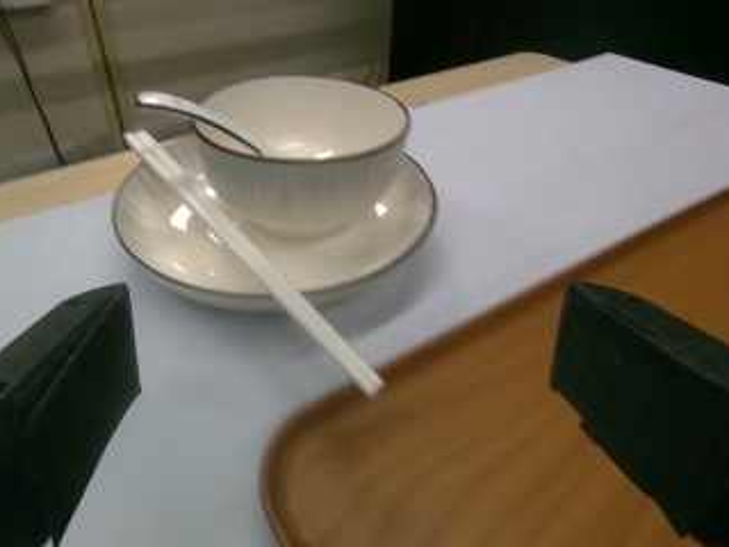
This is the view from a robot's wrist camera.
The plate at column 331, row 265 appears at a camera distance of 10.7 inches.
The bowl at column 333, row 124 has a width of 4.0 inches.
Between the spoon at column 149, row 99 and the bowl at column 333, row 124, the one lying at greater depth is the bowl.
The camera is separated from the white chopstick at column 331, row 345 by 7.5 inches.
